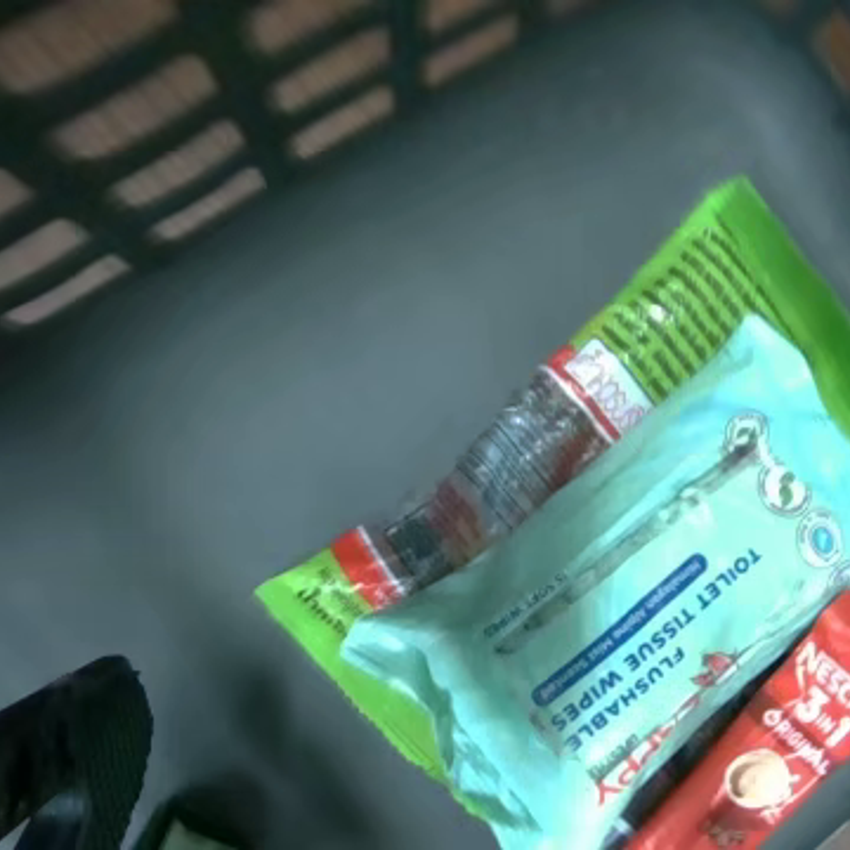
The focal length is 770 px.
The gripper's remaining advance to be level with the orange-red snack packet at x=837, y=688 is 7.8 cm.
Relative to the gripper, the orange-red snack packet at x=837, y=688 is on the right.
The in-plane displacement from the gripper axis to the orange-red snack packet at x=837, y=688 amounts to 8.0 cm to the right and 7.6 cm down.
